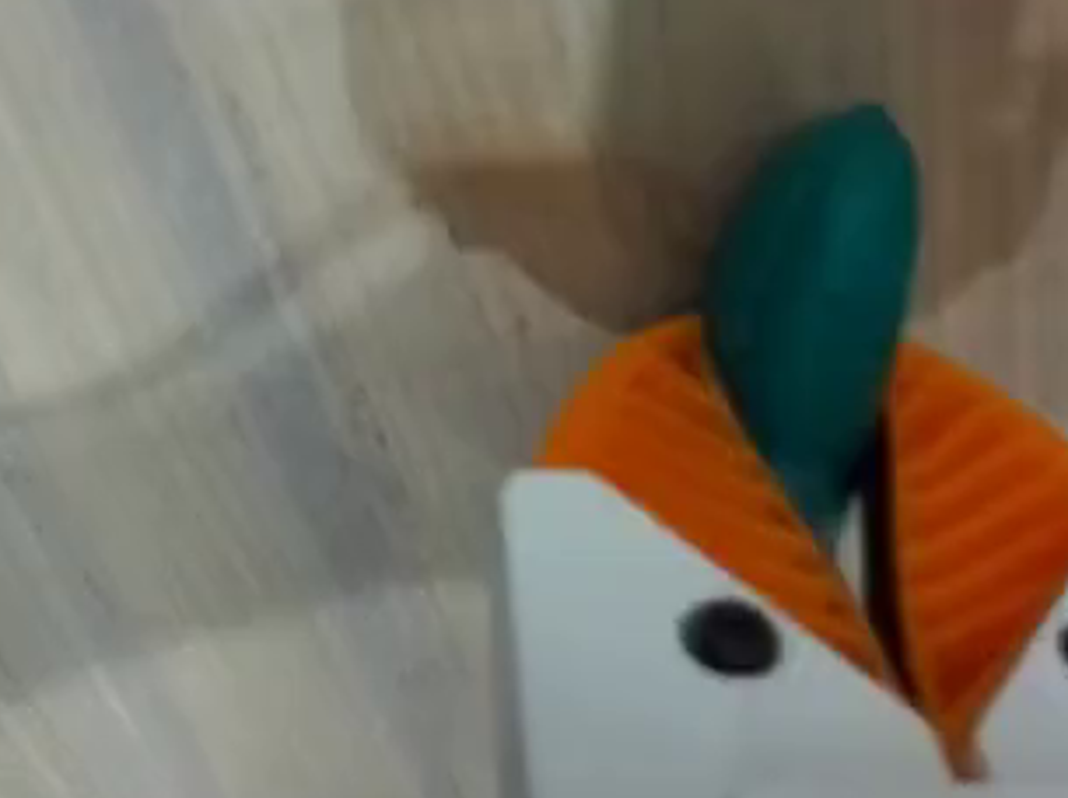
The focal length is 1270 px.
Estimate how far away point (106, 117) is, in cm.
17.9
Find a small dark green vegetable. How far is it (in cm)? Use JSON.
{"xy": [821, 302], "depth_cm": 17.8}
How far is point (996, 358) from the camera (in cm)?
21.0
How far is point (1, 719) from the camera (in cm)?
25.3
